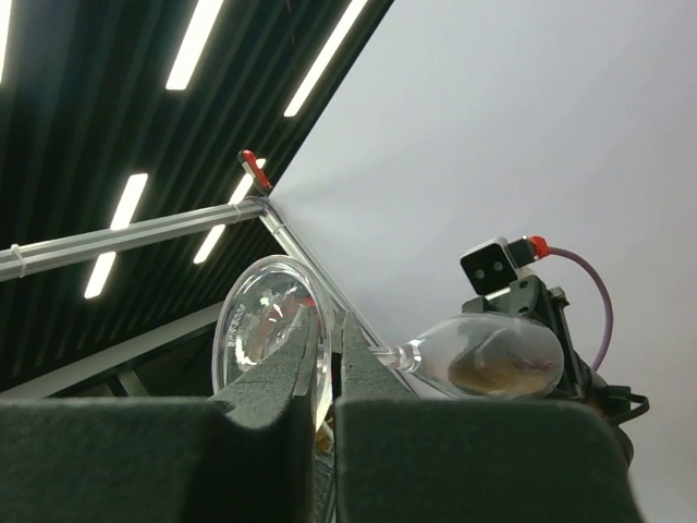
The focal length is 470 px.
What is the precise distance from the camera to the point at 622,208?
2.111ft

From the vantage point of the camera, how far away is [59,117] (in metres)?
1.919

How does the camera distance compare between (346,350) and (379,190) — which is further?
(379,190)

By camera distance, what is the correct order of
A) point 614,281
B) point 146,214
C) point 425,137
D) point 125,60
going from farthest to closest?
point 146,214 > point 125,60 > point 425,137 > point 614,281

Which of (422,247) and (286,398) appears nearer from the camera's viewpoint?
(286,398)

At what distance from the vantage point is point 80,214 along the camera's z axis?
2.444 m

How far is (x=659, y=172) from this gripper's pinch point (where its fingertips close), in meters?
0.633

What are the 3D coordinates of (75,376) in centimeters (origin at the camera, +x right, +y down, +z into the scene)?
(-223.3, 94.1, 382.4)

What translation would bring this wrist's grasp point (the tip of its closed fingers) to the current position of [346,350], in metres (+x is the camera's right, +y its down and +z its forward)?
(0.005, 0.001, -0.044)

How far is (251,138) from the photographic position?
291.9 centimetres

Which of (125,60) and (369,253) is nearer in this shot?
(369,253)

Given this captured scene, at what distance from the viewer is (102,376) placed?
4.011m

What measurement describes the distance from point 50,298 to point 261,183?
8.739ft

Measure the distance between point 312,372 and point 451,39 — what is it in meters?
0.737

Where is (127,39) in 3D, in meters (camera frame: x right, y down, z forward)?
(-0.879, -0.884, 1.852)

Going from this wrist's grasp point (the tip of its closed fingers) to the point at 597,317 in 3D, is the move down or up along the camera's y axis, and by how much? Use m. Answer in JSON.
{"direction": "down", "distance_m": 0.066}

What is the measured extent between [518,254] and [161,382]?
453.0 centimetres

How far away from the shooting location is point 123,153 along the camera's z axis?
91.12 inches

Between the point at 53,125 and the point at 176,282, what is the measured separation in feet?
7.226

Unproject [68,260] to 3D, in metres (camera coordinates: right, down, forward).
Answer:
(-0.424, -0.001, 0.707)

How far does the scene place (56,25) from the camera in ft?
5.351

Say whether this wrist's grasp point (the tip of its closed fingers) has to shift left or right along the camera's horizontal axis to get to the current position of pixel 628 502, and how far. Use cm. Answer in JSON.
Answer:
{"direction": "right", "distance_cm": 2.3}

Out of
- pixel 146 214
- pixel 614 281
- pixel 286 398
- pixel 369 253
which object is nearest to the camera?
pixel 286 398

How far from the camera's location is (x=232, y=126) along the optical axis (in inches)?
106.55

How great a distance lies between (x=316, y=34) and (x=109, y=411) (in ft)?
9.094

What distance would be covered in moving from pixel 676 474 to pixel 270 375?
84.5cm

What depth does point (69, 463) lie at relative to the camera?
3.1 centimetres
